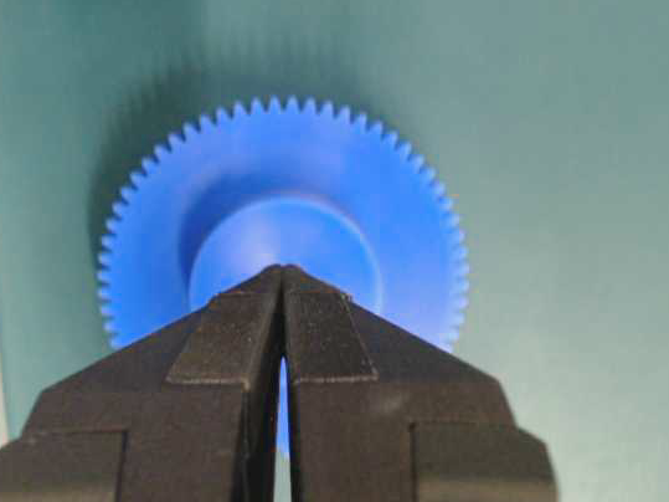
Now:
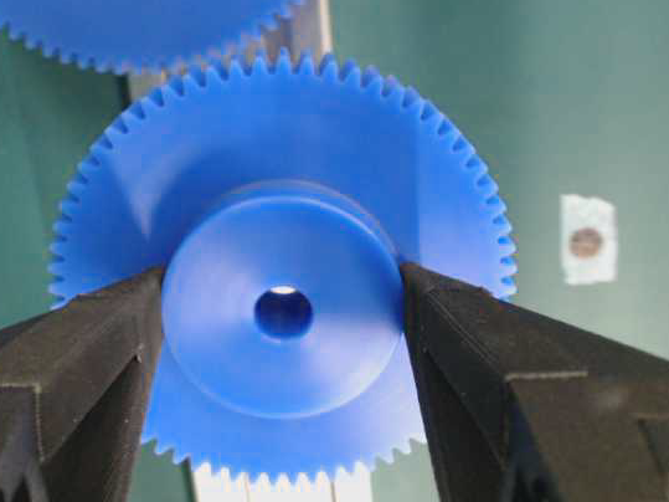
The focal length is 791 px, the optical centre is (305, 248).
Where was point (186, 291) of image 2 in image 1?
out of view
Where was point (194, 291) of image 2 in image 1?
out of view
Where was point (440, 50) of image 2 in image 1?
[92, 38]
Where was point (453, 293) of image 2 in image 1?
on the gripper
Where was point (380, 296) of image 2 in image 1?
moved
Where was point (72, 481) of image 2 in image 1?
on the gripper
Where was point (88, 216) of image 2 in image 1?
moved
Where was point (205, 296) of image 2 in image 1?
out of view
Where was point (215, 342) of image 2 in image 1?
out of view
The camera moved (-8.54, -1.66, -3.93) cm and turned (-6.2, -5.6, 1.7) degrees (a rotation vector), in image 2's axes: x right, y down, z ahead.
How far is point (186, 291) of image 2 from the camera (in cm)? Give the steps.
Same point in image 1: out of view, so can't triangulate
Estimated depth: about 15.1 cm
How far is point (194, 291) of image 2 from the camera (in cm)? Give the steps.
Same point in image 1: out of view, so can't triangulate
Estimated depth: about 15.1 cm
